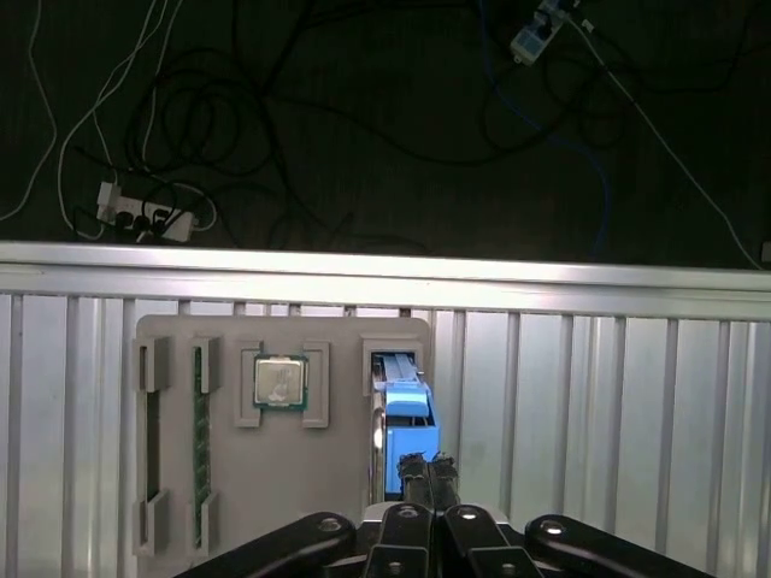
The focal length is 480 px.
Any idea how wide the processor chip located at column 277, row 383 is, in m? Approx. 0.036 metres.
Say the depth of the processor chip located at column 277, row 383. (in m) Approx. 0.321 metres.
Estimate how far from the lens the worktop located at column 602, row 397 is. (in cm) Approx. 34.6 centimetres.
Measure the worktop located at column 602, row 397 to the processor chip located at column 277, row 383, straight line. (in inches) Approx. 9.2 inches.
